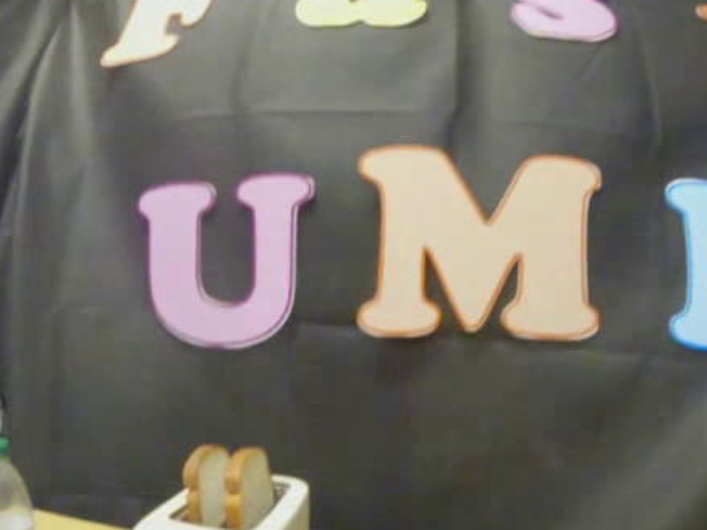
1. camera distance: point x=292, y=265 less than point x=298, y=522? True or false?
false
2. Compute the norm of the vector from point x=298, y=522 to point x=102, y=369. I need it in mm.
484
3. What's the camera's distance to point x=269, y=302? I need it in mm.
734
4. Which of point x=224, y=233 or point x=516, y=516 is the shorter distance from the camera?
point x=516, y=516
